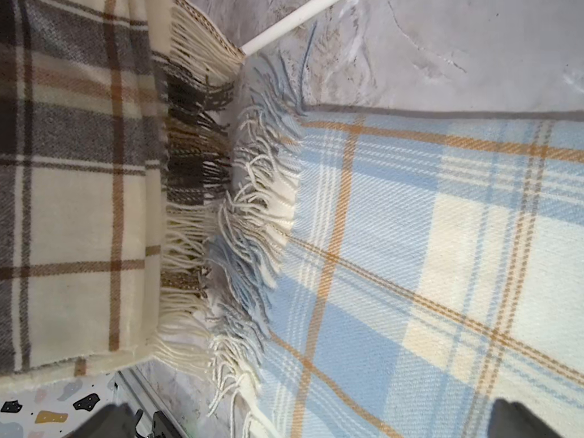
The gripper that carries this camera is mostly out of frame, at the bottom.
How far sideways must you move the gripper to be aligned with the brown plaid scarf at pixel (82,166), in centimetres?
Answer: left: 18.1 centimetres
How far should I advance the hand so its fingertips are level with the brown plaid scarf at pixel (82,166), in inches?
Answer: 8.3 inches
